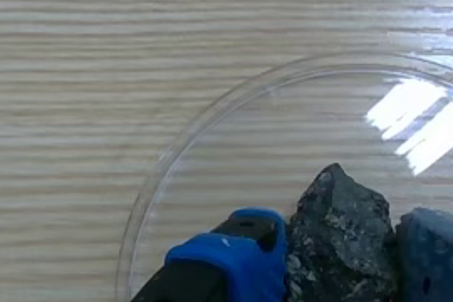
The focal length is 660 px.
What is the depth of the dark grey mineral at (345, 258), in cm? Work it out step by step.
True span ≈ 2.1 cm
Opposite edges: (287, 258), (393, 258)
Span in pixels = 393 - 287 = 106 px
Depth = focal length · true span / span in pixels = 660 · 2.1 / 106 = 13.1 cm
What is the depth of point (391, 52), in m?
0.135
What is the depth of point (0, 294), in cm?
13.0
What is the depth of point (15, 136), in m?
0.133
